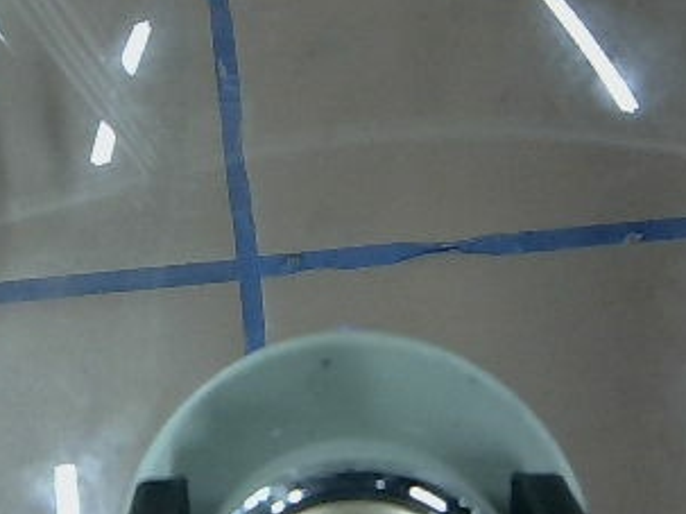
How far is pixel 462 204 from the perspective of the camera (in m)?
0.49

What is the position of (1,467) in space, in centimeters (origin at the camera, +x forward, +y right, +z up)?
(44.5, -14.4, -8.9)

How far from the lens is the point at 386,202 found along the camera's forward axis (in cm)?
48.5

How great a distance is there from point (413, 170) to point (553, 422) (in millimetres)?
132

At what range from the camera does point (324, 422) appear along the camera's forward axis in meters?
0.15

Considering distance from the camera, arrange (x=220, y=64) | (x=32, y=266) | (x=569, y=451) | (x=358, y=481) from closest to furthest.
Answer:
1. (x=358, y=481)
2. (x=220, y=64)
3. (x=32, y=266)
4. (x=569, y=451)

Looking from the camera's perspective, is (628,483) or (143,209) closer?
(143,209)

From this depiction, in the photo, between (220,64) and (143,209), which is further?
(143,209)

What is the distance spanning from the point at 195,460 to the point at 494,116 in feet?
1.14

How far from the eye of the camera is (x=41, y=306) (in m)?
0.46

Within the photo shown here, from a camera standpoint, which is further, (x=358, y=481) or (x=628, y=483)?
(x=628, y=483)

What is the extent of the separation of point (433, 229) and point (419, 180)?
0.02 metres

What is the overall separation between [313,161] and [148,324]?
10.5 centimetres

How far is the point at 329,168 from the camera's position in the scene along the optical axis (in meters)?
0.48

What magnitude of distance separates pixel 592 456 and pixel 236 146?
0.709 ft

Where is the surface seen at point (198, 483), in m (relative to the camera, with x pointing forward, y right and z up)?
(0.153, -0.021, -0.032)

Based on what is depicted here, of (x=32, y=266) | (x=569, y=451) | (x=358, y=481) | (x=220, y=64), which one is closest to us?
(x=358, y=481)

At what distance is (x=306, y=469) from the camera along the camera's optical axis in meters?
0.14

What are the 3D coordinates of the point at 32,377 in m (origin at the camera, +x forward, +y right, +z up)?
(0.461, -0.136, -0.053)

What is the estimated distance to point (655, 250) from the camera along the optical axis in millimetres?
491

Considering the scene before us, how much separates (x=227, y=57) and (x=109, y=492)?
0.19m

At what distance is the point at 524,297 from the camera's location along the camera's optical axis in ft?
1.61

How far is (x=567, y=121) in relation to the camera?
47.8 cm
